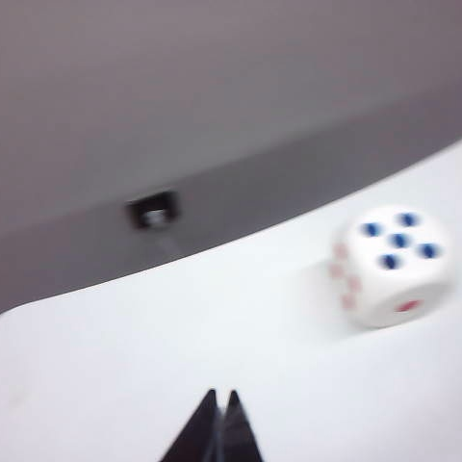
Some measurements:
Projected onto the approach axis, the distance from the fingertips to the dice comes to 24 cm.
With the gripper as reference, the dice sits to the right.
